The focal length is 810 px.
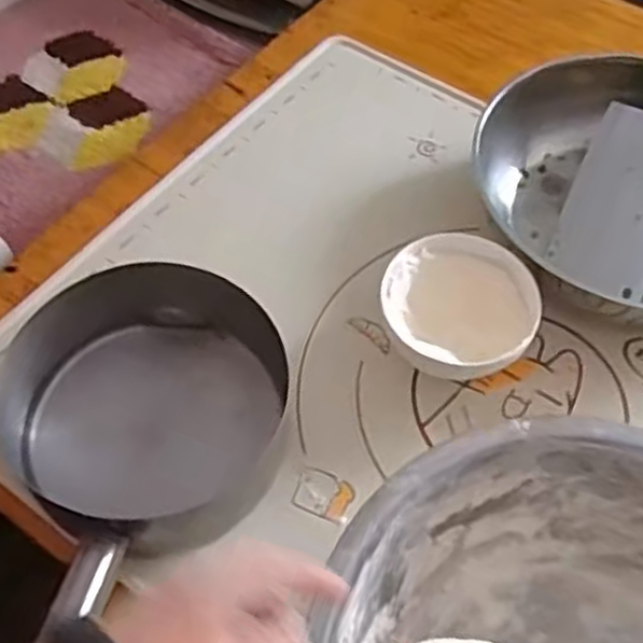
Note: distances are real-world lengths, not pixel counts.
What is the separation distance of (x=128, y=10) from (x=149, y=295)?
55.1 cm

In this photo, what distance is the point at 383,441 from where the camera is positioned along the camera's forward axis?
25.85 inches

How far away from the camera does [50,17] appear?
104.3 cm

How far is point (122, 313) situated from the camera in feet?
2.215

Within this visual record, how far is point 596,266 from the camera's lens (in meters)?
0.738

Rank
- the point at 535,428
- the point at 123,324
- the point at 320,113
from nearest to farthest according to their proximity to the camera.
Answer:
1. the point at 535,428
2. the point at 123,324
3. the point at 320,113

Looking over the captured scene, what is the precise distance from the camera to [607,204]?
0.748 metres

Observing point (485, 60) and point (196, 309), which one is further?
point (485, 60)

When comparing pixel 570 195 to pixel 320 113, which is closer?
pixel 570 195

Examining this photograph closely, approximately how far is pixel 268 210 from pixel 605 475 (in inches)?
15.73

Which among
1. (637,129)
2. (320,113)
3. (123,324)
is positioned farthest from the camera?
(320,113)

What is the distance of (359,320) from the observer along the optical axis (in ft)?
2.357

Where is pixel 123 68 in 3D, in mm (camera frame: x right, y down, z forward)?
(-247, -317, 998)

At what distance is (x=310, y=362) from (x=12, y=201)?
406 mm

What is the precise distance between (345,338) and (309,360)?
0.127 ft

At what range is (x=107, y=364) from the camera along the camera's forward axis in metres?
0.661

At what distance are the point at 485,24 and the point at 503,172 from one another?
278 mm

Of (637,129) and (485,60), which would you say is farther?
(485,60)

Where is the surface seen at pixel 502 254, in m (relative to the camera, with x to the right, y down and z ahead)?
(0.154, -0.057, 0.679)

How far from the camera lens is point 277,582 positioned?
0.391 metres

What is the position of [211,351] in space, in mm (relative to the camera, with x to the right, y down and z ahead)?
(-92, 25, 682)

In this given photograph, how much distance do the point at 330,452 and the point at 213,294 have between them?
17.3cm

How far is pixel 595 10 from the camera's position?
0.969 metres
